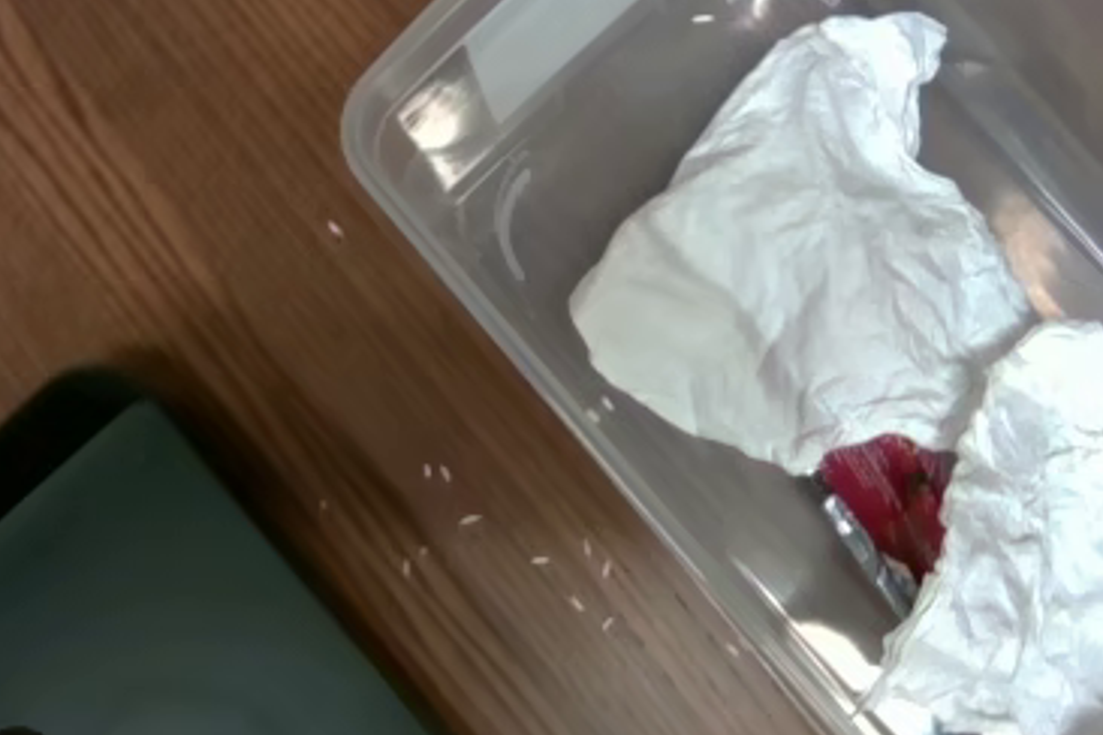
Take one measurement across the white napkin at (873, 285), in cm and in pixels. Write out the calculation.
True size: about 11.5 cm
Endpoints: (701, 141), (981, 375)
Size in the image = sqrt((981 - 701)^2 + (375 - 141)^2) = 365 px
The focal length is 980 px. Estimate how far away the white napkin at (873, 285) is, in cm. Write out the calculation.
Depth = focal length * true size / size in the image = 980 * 11.5 / 365 = 30.9 cm
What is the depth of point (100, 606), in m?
0.355
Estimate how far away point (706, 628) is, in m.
0.344
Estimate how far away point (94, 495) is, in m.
0.355
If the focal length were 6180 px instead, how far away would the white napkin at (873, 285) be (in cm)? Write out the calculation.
Depth = focal length * true size / size in the image = 6180 * 11.5 / 365 = 194.7 cm
